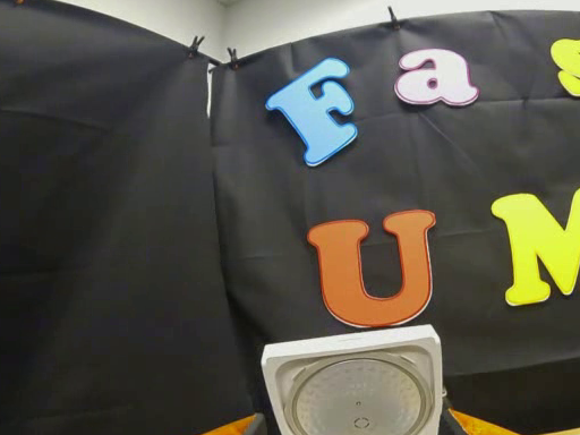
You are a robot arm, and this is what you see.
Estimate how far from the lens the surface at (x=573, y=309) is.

58.1 cm

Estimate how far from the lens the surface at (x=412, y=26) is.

88.7 cm

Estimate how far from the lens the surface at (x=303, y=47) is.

103.3 cm

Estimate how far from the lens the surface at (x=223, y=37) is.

152.8 cm

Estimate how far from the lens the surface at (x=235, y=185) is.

99.5 cm

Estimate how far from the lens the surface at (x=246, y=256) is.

94.2 cm

